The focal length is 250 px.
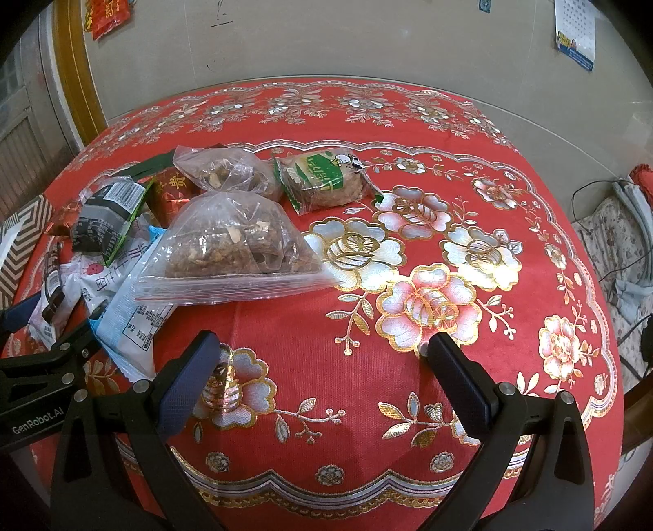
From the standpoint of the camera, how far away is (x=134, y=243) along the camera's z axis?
117 millimetres

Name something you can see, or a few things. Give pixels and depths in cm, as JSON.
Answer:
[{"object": "red tablecloth", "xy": [408, 172], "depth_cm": 19.6}]

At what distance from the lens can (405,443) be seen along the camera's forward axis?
0.086 m

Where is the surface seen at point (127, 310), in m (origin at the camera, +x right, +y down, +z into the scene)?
(-0.092, 0.020, 0.090)

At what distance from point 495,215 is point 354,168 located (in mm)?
124

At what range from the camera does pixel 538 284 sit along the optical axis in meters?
0.130

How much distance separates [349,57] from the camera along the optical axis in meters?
0.391

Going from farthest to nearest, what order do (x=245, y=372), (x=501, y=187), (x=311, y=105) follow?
1. (x=311, y=105)
2. (x=501, y=187)
3. (x=245, y=372)

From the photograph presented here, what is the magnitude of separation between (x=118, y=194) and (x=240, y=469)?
0.163 meters

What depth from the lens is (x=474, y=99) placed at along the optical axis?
1.356 feet

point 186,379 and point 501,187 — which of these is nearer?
point 186,379

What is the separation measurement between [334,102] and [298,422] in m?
0.367

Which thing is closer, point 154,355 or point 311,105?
point 154,355

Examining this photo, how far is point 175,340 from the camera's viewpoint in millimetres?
112

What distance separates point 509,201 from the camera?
181 millimetres

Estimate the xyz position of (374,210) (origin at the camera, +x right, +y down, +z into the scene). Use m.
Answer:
(0.035, -0.039, 0.166)

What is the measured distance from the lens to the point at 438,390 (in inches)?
3.90

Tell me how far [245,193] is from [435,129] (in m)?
0.266
